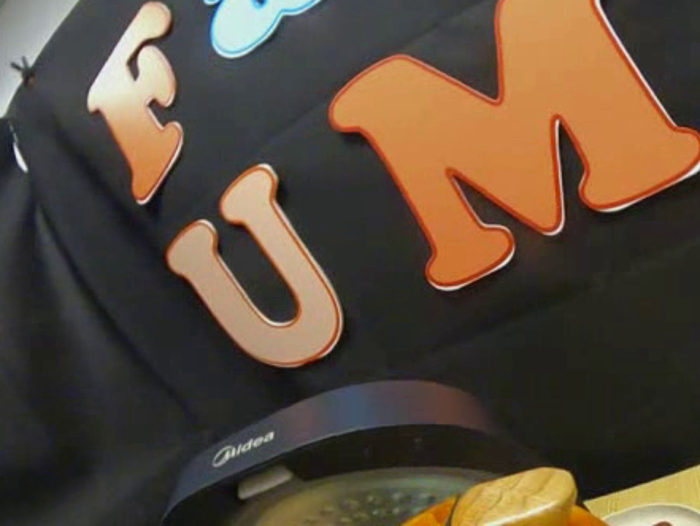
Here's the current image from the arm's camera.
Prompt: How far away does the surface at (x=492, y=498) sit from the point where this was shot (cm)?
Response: I'd say 10.5 cm.

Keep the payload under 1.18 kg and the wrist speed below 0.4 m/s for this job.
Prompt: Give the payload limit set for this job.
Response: 1.18 kg

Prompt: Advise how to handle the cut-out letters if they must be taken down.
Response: Peel gently by the edges, without bending

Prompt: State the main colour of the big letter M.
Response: Orange

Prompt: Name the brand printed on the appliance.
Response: Midea

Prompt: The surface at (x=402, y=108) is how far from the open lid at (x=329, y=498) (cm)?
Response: Roughly 50.7 cm in a straight line.

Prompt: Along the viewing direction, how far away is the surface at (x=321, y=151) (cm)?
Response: Maybe 66.8 cm.

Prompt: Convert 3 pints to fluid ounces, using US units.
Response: 48 fluid ounces

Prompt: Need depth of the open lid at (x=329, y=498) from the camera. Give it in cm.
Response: The open lid at (x=329, y=498) sits about 22.3 cm away.

